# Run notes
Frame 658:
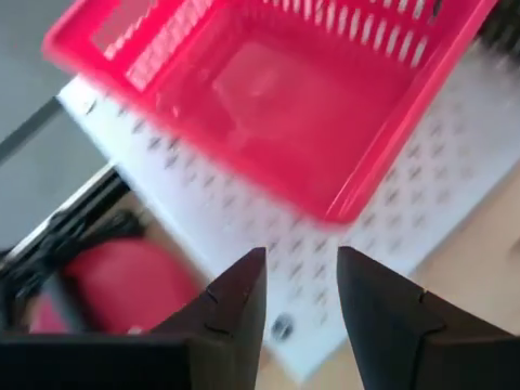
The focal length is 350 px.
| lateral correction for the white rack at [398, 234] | Right |
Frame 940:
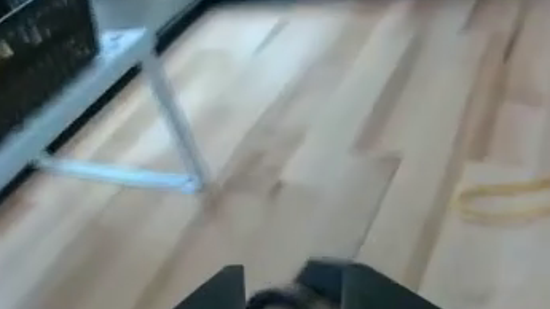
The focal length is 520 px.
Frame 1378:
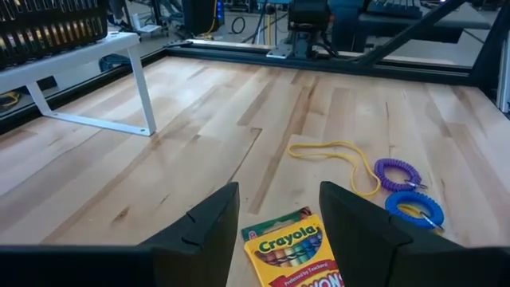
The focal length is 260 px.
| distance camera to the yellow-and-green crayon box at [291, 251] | 20.8 cm |
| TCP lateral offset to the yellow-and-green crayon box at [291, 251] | Right 1.7 cm |
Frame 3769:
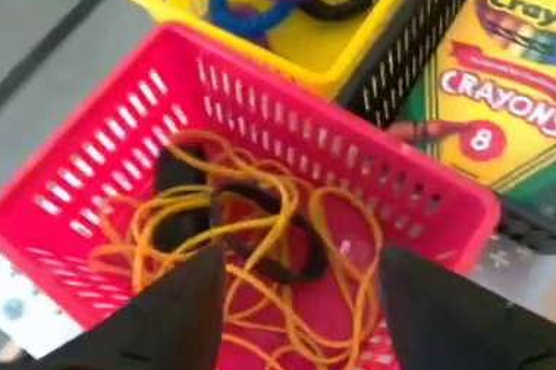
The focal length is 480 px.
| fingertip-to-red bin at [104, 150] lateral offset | Left 7.4 cm |
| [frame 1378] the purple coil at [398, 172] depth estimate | 29.7 cm |
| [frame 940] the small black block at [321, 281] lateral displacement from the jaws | Right 3.2 cm |
